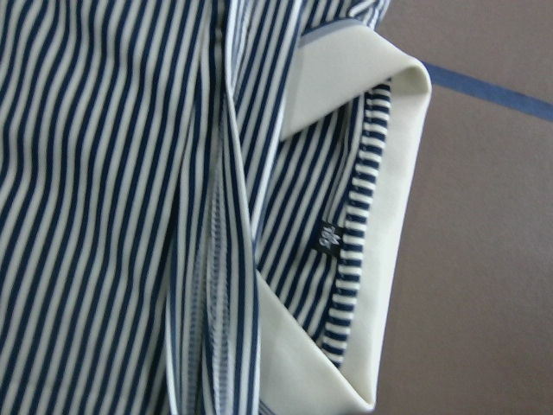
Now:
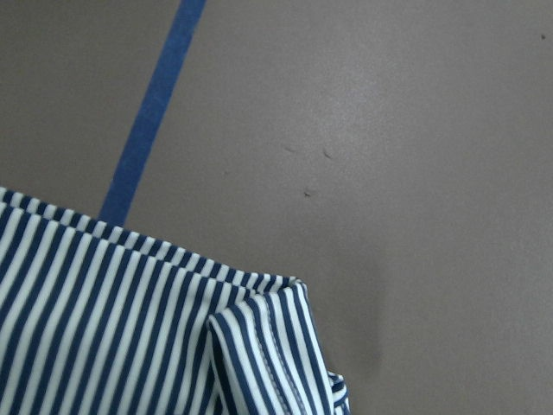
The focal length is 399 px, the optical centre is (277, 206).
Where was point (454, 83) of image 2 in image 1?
out of view
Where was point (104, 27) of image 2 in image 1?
out of view
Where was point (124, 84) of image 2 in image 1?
out of view
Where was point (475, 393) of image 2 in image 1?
out of view
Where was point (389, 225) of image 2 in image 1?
out of view
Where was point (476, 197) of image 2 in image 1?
out of view
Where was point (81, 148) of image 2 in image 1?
out of view
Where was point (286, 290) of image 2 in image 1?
out of view
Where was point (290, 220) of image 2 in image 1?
out of view
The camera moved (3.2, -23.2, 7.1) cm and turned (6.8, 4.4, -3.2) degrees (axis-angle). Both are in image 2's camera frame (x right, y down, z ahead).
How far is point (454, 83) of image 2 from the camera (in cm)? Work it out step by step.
Match in image 1: out of view, so can't triangulate
Depth by eye ≈ 20.9 cm
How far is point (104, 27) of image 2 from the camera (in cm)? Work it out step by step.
Match in image 1: out of view, so can't triangulate
Depth by eye ≈ 16.3 cm
